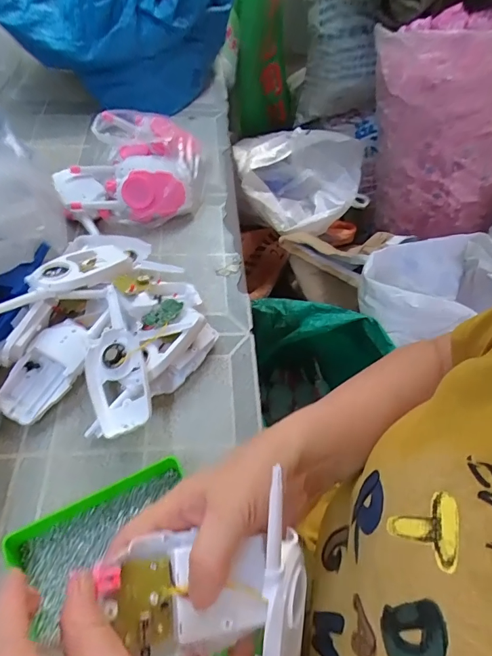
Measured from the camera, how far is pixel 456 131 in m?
0.932

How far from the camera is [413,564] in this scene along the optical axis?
0.703ft

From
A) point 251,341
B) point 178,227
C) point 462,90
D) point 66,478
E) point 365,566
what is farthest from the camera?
point 462,90

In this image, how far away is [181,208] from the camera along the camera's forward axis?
58.4 cm

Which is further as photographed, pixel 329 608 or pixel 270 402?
pixel 270 402

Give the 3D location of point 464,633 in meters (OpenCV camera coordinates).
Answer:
(0.098, 0.137, 0.181)

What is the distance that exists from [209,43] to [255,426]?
2.651 feet

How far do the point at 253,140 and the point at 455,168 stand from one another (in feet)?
1.825

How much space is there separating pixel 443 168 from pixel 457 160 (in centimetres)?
3.3

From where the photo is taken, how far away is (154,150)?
635 millimetres

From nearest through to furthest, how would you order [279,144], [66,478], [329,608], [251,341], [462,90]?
[329,608]
[66,478]
[251,341]
[462,90]
[279,144]

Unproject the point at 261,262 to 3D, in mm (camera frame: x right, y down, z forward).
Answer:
(45, -191, 1175)

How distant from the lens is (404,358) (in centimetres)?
38.6

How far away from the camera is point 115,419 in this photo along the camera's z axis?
38.9cm

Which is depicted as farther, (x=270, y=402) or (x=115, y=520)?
(x=270, y=402)

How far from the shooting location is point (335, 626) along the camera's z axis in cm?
28.4

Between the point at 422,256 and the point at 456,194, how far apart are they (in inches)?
9.30

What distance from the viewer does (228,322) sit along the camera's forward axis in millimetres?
501

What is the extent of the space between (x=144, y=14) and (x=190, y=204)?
0.391 meters

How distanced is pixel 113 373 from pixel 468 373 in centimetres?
32.2

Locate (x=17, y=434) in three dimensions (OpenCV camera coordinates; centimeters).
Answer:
(-22.8, 10.6, 40.0)

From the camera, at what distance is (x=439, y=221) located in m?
1.103

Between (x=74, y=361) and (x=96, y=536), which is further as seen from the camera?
(x=74, y=361)
